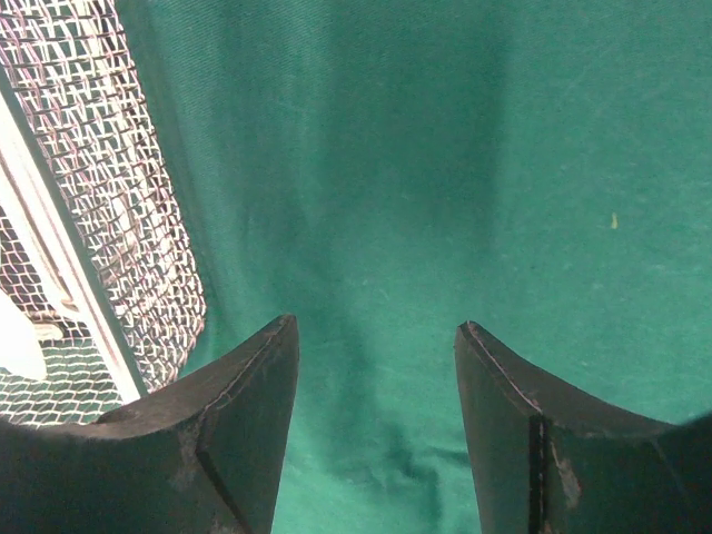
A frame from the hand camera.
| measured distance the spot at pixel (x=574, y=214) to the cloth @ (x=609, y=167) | 2 centimeters |
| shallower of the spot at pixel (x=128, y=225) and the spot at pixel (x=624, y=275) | the spot at pixel (x=128, y=225) |
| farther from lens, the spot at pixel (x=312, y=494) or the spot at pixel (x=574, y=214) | the spot at pixel (x=312, y=494) |
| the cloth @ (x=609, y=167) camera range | 15 centimeters |
